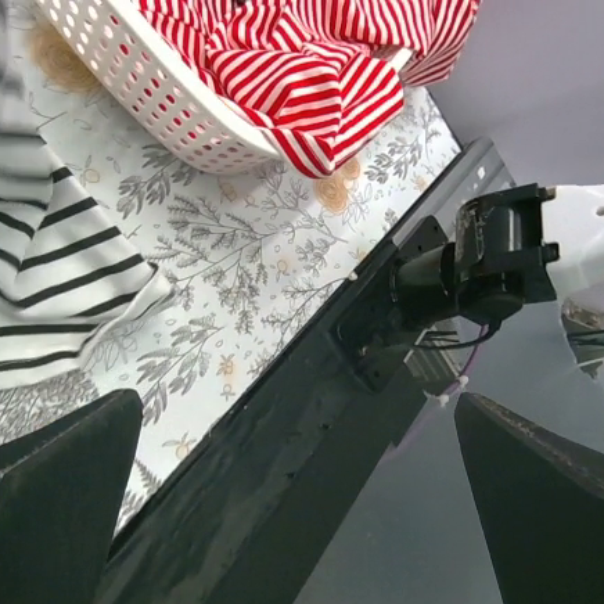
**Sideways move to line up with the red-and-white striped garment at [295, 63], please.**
4 mm to the left

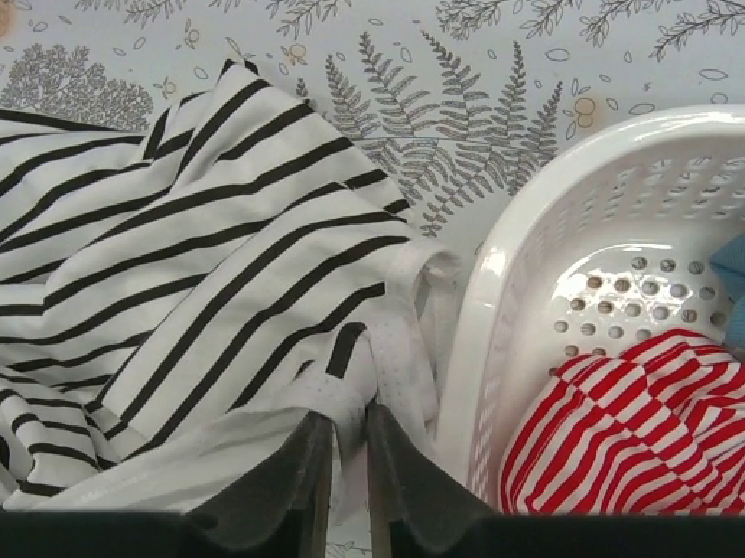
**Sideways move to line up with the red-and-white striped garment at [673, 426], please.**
126 mm to the right

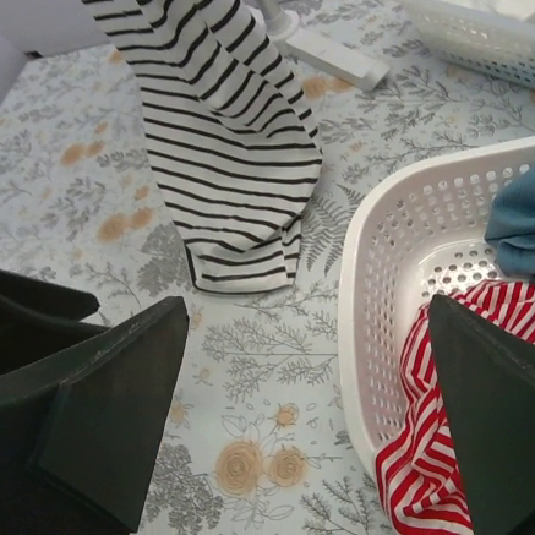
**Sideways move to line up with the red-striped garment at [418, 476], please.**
59 mm to the right

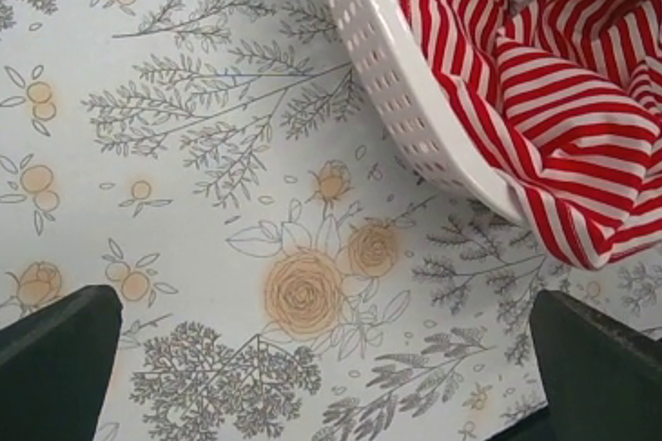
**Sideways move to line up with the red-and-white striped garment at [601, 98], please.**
111 mm to the right

